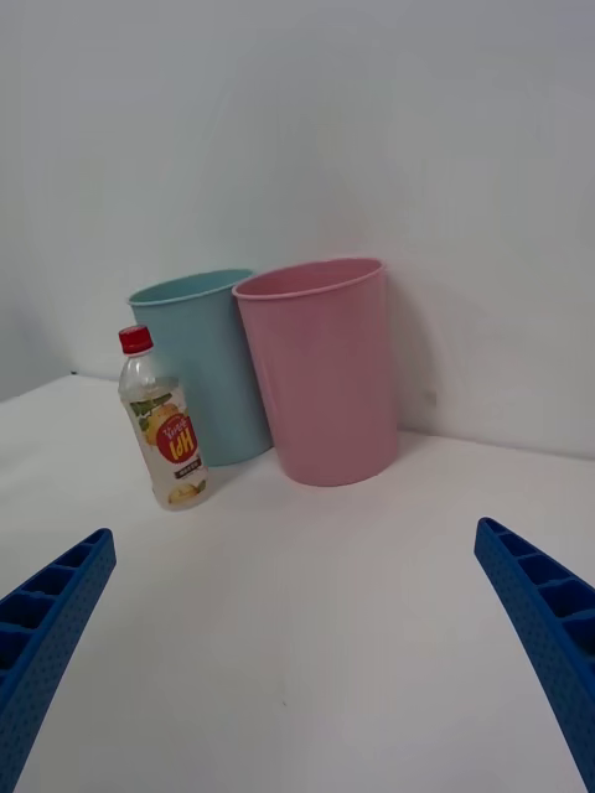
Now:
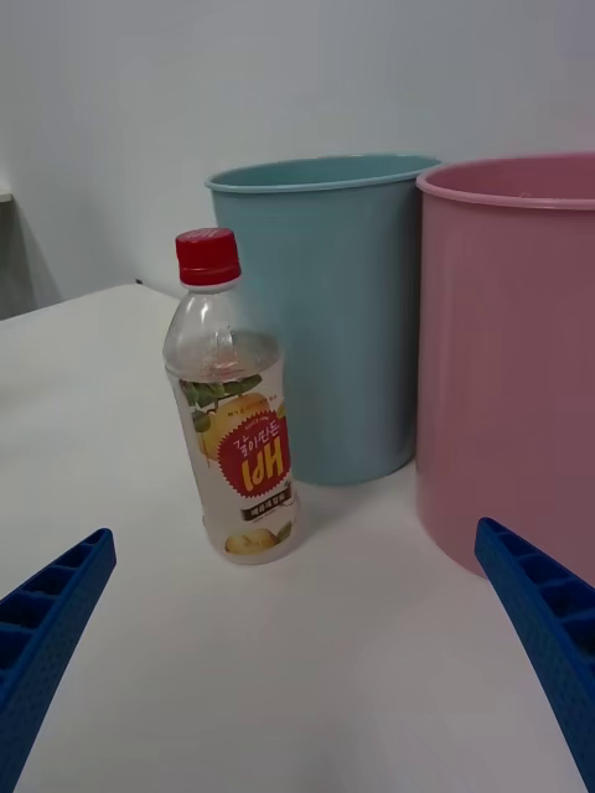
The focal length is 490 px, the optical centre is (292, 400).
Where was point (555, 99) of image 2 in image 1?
[303, 237]
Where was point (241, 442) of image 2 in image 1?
[167, 431]
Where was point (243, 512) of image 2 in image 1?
[175, 473]
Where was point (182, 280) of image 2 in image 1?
[125, 352]
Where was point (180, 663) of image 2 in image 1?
[152, 556]
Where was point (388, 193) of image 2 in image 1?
[222, 296]
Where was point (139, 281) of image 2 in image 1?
[74, 373]
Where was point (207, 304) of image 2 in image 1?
[138, 362]
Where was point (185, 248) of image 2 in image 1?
[124, 336]
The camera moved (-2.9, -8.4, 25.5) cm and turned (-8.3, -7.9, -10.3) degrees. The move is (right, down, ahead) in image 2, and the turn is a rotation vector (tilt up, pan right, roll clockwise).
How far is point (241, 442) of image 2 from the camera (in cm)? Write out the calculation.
In image 1: (167, 431)
Lens distortion: small
Without the rotation = (167, 431) rotated by (8.3, 7.9, 10.3) degrees = (239, 344)
Shift in y = 344 - 442 = -98 px
Pixels from centre = 344 - 400 = -56 px
Depth = (focal length * move down - pixels from centre * move ahead) / shift = (490 * (-8.4) - (-56) * 25.5) / (-98) = (-4116 - (-1428)) / (-98) = -2688 / (-98) = 27.4 cm
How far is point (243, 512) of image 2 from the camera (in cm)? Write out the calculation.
In image 1: (175, 473)
Lens distortion: small
Without the rotation = (175, 473) rotated by (8.3, 7.9, 10.3) degrees = (241, 386)
Shift in y = 386 - 512 = -126 px
Pixels from centre = 386 - 400 = -14 px
Depth = (focal length * move down - pixels from centre * move ahead) / shift = (490 * (-8.4) - (-14) * 25.5) / (-126) = (-4116 - (-357)) / (-126) = -3759 / (-126) = 29.8 cm
